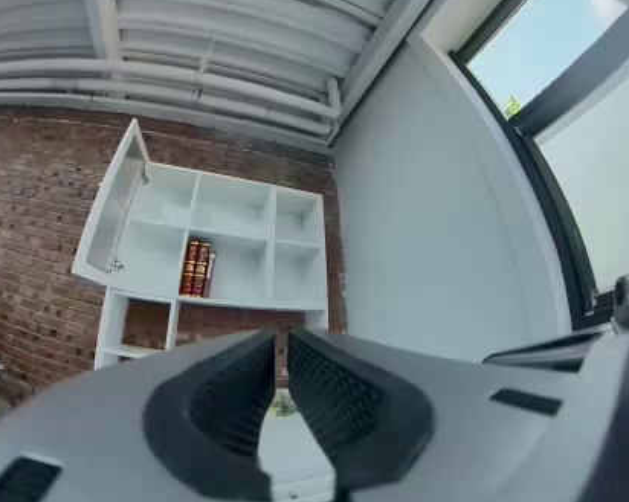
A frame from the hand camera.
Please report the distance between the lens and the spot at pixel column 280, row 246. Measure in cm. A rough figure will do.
119 cm

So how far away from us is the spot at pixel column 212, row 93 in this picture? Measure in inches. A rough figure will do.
48 in

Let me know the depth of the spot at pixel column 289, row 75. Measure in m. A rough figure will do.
1.46 m

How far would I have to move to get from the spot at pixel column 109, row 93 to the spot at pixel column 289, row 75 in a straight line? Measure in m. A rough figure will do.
1.40 m

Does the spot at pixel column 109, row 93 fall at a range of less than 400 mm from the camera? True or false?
false

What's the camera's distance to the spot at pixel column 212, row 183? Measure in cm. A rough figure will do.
112 cm

